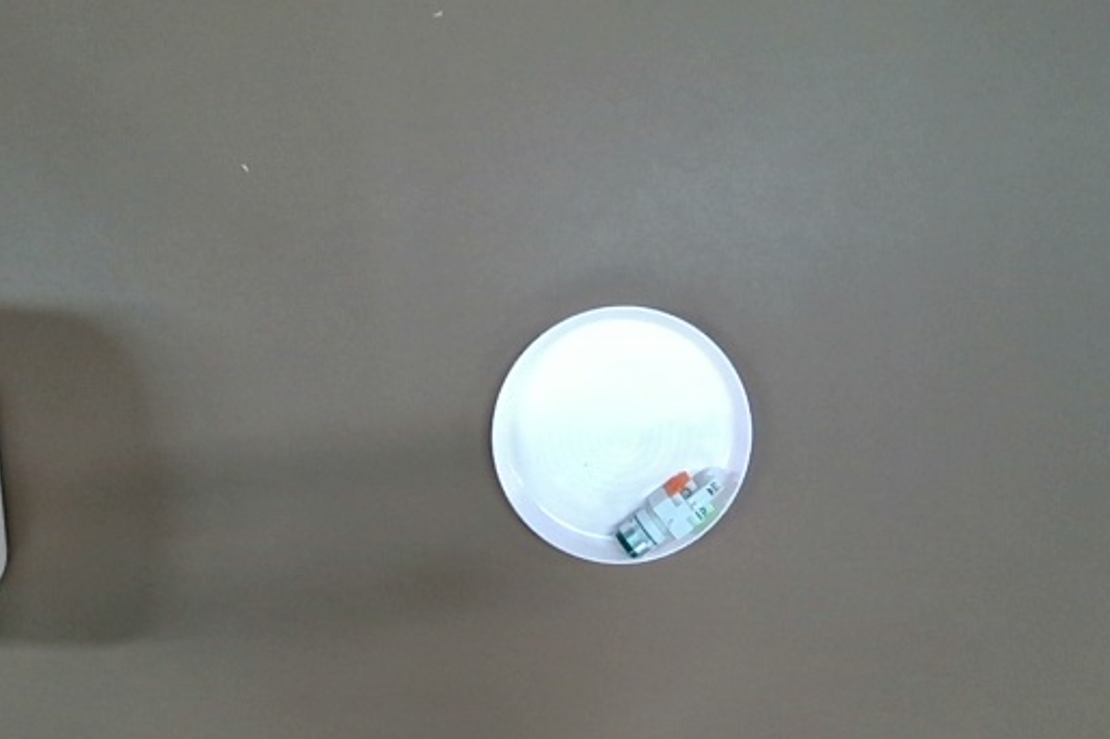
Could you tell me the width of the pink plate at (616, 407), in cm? 18.7
